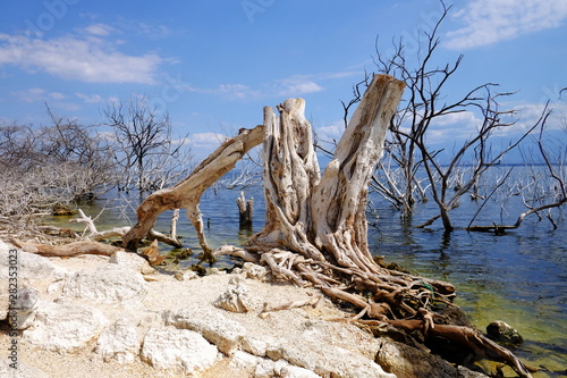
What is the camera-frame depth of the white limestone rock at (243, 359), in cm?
335.0
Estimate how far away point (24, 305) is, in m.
3.17
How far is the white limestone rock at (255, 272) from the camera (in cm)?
565.2
